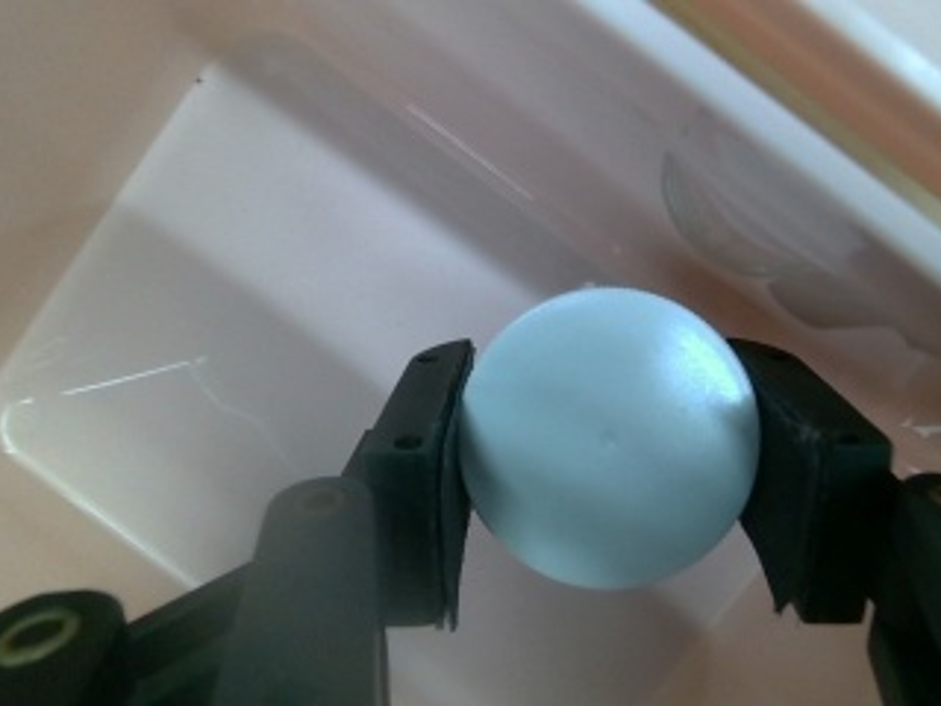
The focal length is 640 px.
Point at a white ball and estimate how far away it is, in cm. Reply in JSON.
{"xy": [607, 416], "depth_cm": 8.3}
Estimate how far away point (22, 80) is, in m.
0.133
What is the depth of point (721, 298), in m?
0.171
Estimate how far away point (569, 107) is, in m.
0.168
